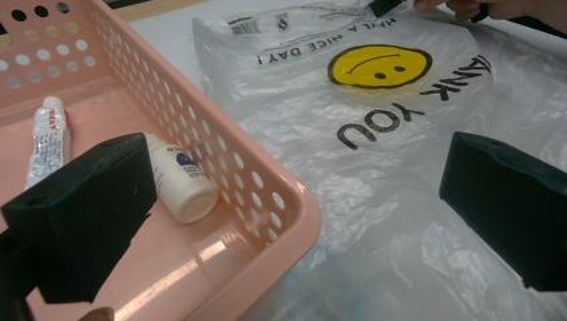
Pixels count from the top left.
Prompt: Who is nearer to the camera, the small white bottle at [178, 181] or the point at [359, 138]? Tell me briefly.
Response: The small white bottle at [178, 181], it seems.

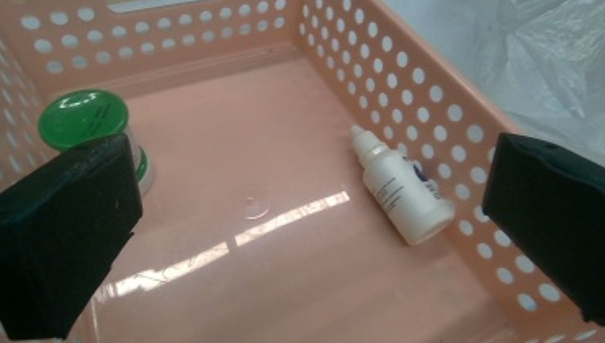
Prompt: Who is nearer to the camera, the point at [257, 169] or the green-capped jar at [89, 123]? Tell me briefly.
Response: The green-capped jar at [89, 123], it seems.

